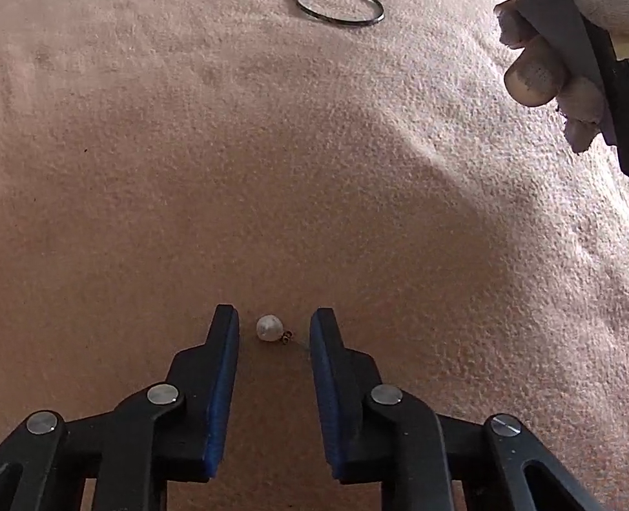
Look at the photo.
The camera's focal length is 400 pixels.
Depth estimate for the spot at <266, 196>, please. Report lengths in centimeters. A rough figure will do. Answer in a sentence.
The spot at <266, 196> appears at a camera distance of 16 cm.
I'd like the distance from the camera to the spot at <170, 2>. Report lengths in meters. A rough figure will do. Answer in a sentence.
The distance from the camera to the spot at <170, 2> is 0.23 m.
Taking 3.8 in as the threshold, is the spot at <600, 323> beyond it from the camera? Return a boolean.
True
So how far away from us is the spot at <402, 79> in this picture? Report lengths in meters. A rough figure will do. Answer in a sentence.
The spot at <402, 79> is at a depth of 0.22 m.
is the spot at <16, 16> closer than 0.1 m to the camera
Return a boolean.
False
